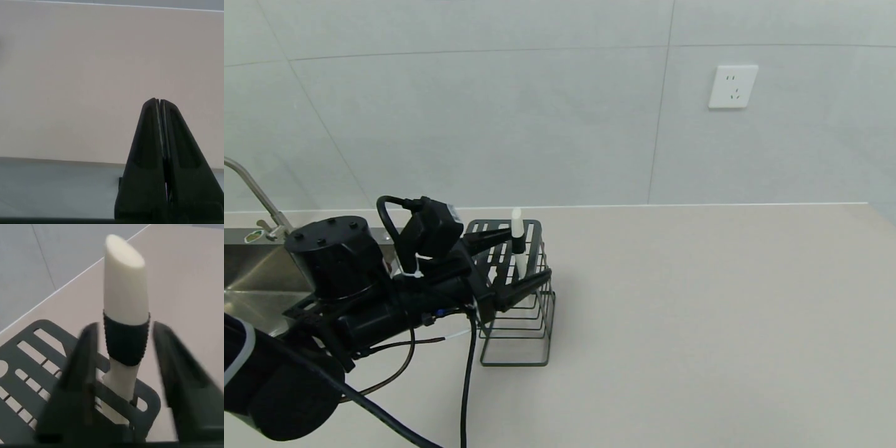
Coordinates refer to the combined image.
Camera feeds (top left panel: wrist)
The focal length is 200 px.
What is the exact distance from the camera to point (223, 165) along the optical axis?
29.5cm

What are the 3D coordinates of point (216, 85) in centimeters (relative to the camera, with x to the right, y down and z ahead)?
(22.0, -5.7, 40.2)

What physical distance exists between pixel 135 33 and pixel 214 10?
30.5 centimetres

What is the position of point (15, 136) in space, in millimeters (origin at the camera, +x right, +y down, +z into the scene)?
(-154, 39, 358)

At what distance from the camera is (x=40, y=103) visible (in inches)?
15.73

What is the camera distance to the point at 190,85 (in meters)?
0.407

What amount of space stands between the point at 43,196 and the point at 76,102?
0.285 m

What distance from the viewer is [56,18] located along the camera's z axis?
600 millimetres

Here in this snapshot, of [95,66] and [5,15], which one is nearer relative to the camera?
[95,66]

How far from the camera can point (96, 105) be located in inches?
15.28

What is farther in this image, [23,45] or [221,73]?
[23,45]

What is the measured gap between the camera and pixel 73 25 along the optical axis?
0.571m

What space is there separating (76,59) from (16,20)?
0.254 meters

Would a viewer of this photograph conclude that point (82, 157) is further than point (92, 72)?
No

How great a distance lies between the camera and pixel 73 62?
0.469 meters

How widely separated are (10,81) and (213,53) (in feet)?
1.490

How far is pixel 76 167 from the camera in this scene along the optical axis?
352 mm
